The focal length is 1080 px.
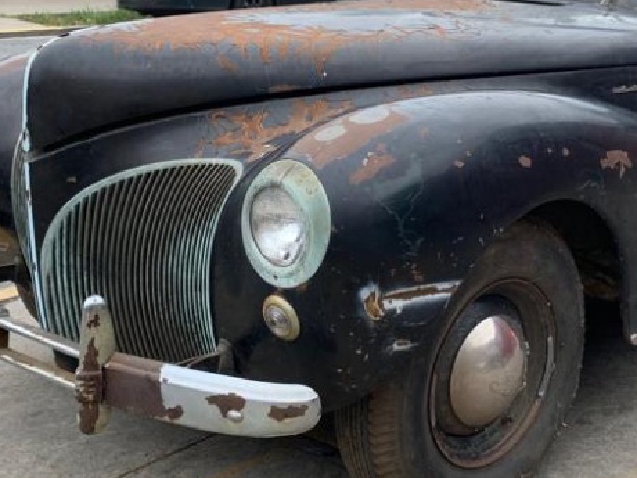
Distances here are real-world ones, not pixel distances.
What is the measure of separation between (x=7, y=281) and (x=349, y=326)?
1.49m

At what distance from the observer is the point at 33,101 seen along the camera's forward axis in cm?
286

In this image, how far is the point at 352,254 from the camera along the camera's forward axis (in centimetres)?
233

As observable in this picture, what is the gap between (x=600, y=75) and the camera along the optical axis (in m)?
3.05

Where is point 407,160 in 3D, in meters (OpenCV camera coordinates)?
(0.20, -0.18, 2.41)

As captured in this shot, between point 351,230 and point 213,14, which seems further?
point 213,14

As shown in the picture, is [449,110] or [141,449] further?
[141,449]

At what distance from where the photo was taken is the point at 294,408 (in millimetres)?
2367

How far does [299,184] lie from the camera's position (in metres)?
2.35

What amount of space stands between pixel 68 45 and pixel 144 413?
1.00 meters

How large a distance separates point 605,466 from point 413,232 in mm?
1155

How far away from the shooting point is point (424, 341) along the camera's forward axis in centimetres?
246

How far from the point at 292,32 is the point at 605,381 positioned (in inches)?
66.5

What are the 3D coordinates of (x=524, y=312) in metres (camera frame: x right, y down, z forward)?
(0.54, 0.19, 2.82)

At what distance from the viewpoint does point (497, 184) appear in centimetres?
252

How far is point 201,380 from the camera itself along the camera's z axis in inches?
94.2

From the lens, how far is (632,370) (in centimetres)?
373

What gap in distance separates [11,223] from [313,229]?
130cm

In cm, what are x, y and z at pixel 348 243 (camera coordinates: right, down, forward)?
(7, 1, 233)

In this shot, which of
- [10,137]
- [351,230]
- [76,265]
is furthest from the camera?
[10,137]

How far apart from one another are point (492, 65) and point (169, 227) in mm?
972

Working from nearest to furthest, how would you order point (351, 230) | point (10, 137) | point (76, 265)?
point (351, 230) → point (76, 265) → point (10, 137)
